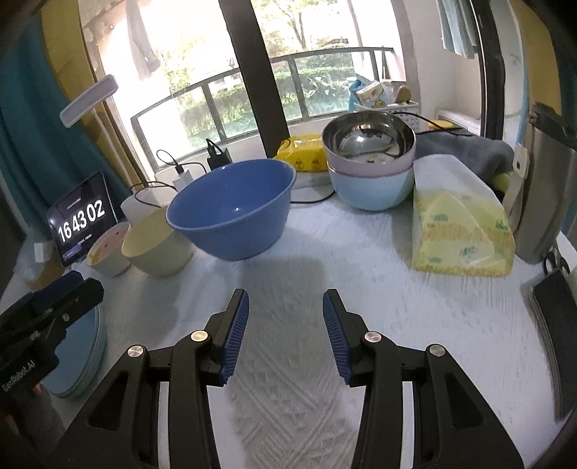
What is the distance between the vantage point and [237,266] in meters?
0.27

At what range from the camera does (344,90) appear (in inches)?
67.21

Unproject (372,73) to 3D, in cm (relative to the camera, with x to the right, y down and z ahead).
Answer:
(82.7, -153.5, 156.7)

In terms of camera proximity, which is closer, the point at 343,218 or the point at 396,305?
the point at 396,305

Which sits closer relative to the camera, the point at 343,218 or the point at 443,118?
the point at 343,218

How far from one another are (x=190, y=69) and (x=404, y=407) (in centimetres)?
215.0

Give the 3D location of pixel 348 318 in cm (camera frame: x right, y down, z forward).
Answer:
(2.7, 3.5, 8.8)

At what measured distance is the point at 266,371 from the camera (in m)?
0.16

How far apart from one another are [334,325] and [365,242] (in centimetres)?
17.4

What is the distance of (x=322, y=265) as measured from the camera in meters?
0.24

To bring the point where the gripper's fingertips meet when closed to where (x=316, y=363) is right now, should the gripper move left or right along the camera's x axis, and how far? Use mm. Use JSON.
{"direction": "right", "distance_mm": 24}

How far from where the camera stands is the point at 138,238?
11.94 inches

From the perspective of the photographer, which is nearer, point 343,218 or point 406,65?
point 343,218

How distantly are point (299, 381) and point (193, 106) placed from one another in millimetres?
2050

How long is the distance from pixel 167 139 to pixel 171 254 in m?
1.96

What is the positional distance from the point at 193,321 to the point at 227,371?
0.18 meters

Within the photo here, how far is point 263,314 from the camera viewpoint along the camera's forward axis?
0.21m

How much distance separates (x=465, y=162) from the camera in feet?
0.74

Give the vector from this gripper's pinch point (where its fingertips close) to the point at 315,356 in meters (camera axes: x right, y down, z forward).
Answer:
(0.024, 0.064, 0.036)

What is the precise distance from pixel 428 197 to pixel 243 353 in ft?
0.75

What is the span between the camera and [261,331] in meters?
0.20

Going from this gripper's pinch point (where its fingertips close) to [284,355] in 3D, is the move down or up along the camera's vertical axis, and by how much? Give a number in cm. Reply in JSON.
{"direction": "down", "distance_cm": 6.7}

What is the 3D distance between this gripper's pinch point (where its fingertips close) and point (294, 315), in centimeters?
8.3

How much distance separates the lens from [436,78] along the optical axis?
1.35 metres

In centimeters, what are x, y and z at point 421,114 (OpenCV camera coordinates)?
(133.8, -118.7, 163.5)

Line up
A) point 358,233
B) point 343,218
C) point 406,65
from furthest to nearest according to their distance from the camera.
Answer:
point 406,65
point 343,218
point 358,233

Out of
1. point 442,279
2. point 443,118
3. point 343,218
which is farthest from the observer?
point 443,118
